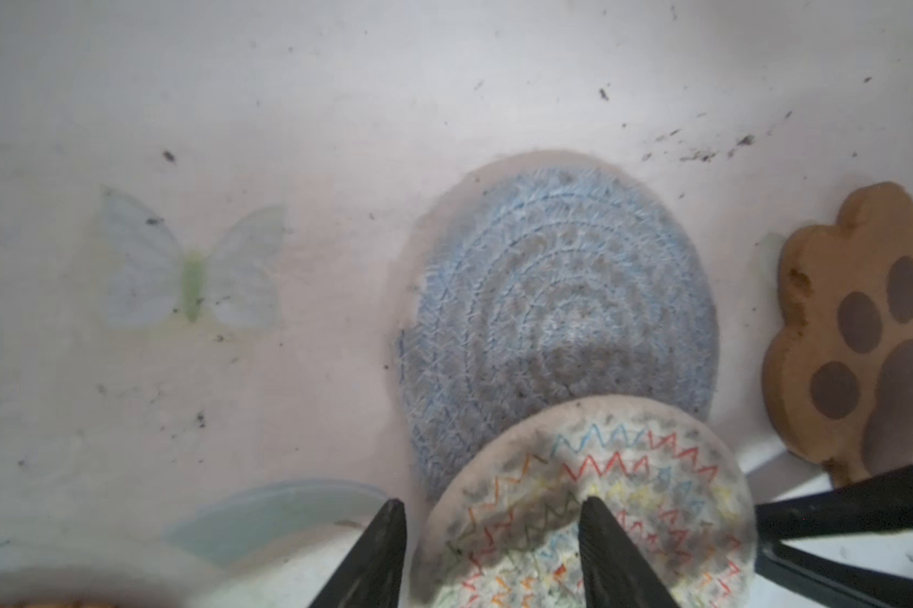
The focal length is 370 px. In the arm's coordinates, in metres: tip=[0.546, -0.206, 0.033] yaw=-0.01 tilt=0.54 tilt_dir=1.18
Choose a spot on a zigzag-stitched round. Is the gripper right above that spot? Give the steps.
Zigzag-stitched round: at (567, 304)
Spot straight below the gripper: (492, 525)
Error right in the picture ≈ 0.025 m
Error up in the picture ≈ 0.054 m
Picture right, in the arm's axes = (cos(yaw), sin(yaw)) = (cos(-0.01), sin(-0.01)) = (1.000, -0.010)
Picture up, in the arm's axes = (-sin(yaw), cos(yaw)) = (0.010, 1.000)
Move = error right × picture right + error up × picture up = 0.025 × (1.000, -0.010) + 0.054 × (0.010, 1.000) = (0.026, 0.054) m
Target = tip + move = (0.546, -0.206) + (0.026, 0.054) = (0.572, -0.152) m
Distance to move = √(0.026² + 0.054²) = 0.060 m
Lined up (within 0.02 m)? 0.060 ≥ 0.02, so no
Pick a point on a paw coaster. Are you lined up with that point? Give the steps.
Paw coaster: at (875, 374)
Spot straight below the gripper: (492, 525)
Error right in the picture ≈ 0.153 m
Error up in the picture ≈ 0.032 m
Picture right, in the arm's axes = (cos(yaw), sin(yaw)) = (cos(-0.01), sin(-0.01)) = (1.000, -0.010)
Picture up, in the arm's axes = (-sin(yaw), cos(yaw)) = (0.010, 1.000)
Move = error right × picture right + error up × picture up = 0.153 × (1.000, -0.010) + 0.032 × (0.010, 1.000) = (0.153, 0.030) m
Target = tip + move = (0.546, -0.206) + (0.153, 0.030) = (0.699, -0.176) m
Distance to move = √(0.153² + 0.030²) = 0.156 m
Lined up (within 0.02 m)? 0.156 ≥ 0.02, so no
